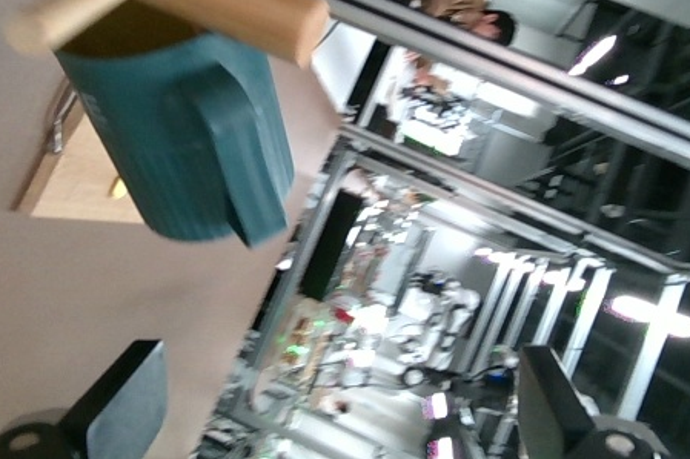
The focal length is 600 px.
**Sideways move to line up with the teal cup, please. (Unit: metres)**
0.061 left

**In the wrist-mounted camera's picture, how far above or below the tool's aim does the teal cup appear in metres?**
0.077 up

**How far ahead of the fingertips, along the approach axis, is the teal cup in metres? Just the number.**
0.051

